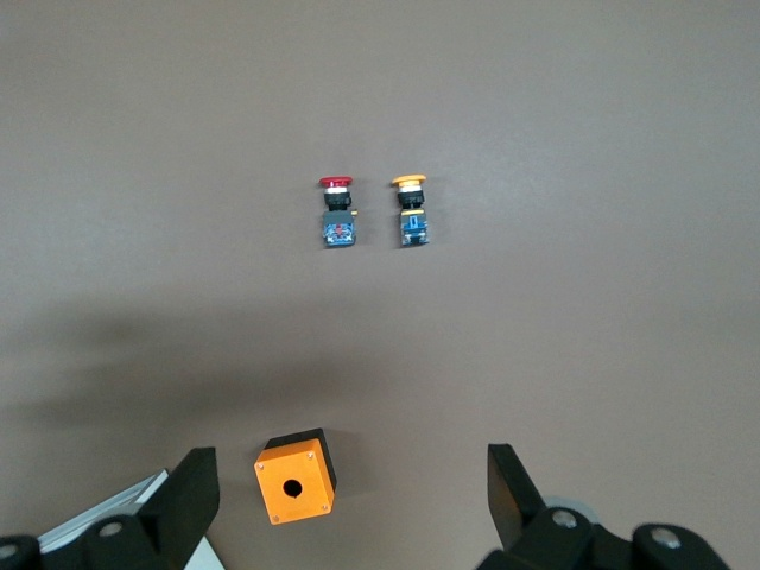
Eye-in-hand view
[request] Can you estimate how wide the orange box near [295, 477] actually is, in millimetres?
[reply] 79 mm
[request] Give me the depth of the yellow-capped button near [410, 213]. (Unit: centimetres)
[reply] 50.6 cm
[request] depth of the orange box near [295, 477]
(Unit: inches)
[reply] 20.3 in
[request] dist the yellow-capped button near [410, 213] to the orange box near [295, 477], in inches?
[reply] 12.7 in
